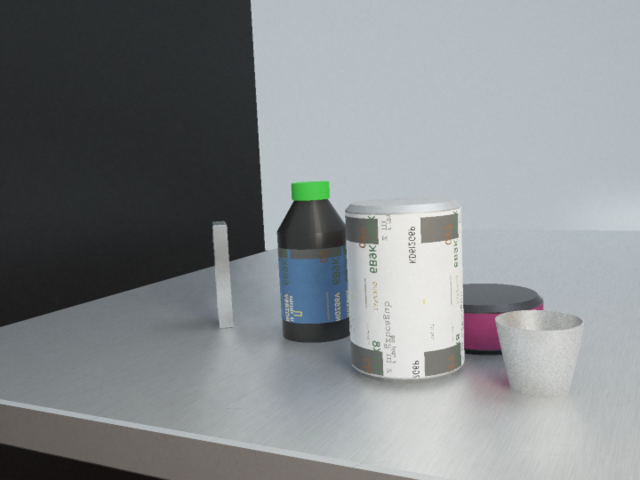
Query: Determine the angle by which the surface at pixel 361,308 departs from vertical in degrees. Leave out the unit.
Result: 0
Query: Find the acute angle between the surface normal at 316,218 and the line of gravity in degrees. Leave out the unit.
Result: 58
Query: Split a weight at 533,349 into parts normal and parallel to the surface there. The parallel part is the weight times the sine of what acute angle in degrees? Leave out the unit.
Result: 79
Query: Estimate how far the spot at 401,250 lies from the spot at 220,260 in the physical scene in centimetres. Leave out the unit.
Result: 21.0
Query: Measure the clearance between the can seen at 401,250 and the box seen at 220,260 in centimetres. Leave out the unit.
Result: 14.5
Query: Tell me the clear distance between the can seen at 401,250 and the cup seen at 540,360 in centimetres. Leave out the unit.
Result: 2.6
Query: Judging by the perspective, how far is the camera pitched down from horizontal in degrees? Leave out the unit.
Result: 7
